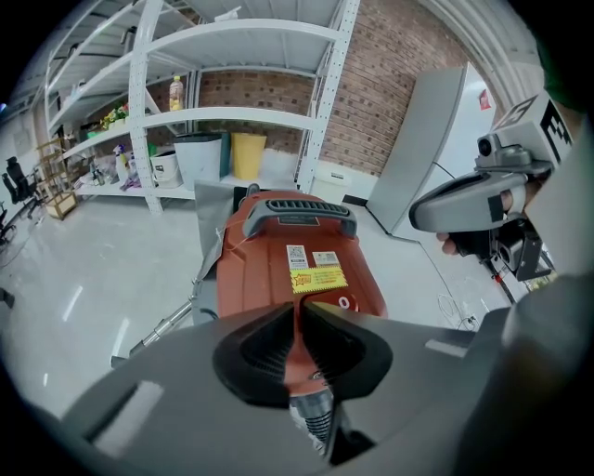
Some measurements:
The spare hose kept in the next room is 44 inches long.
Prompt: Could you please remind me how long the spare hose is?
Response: 44 inches.

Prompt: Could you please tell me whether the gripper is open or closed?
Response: Closed, or nearly so.

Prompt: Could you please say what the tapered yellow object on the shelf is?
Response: It looks like a bin or bucket.

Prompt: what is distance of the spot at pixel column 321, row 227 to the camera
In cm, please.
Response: 16.8 cm

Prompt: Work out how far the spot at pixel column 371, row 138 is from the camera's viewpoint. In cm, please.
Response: 103.4 cm

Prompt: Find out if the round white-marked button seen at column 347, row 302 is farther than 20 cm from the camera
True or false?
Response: False

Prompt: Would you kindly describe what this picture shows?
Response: A gripper faces a red machine with a grey handle in a room with white metal shelves, a brick-patterned wall and a pale, shiny floor.

